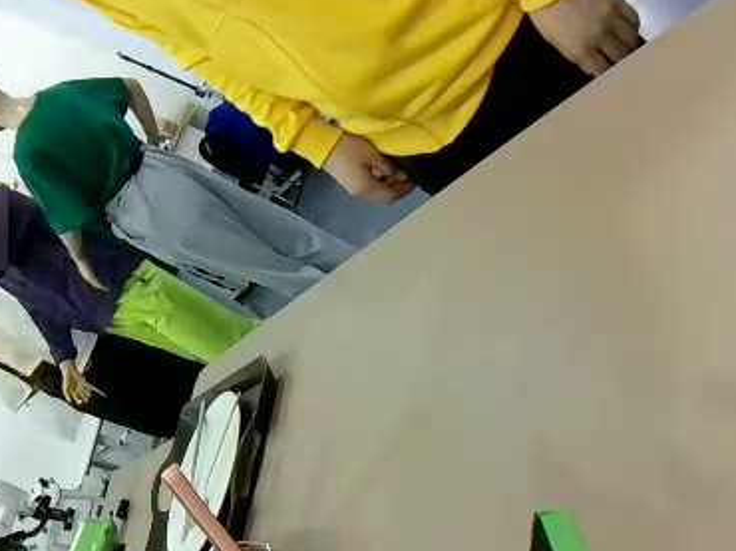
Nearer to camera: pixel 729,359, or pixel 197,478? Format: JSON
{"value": "pixel 729,359"}

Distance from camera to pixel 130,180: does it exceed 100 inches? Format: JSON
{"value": false}

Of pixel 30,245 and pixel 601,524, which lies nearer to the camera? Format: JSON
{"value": "pixel 601,524"}

